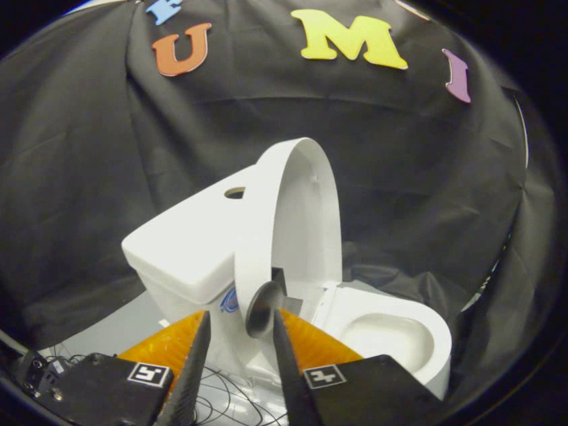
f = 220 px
Relative to the camera, pixel (428, 210) sits at a depth of 90 cm.
Of pixel (125, 137) and pixel (341, 302), the shallower in depth is pixel (341, 302).
When pixel (359, 291) and pixel (324, 369) are compared by distance to the camera, the closer is pixel (324, 369).
The distance between the lens and pixel (312, 356) is 8 cm.
